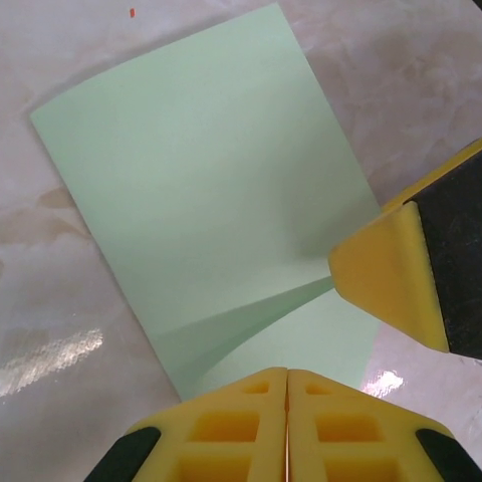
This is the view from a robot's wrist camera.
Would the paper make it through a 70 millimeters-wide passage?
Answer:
No
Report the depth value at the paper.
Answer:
Close to 154 millimeters.
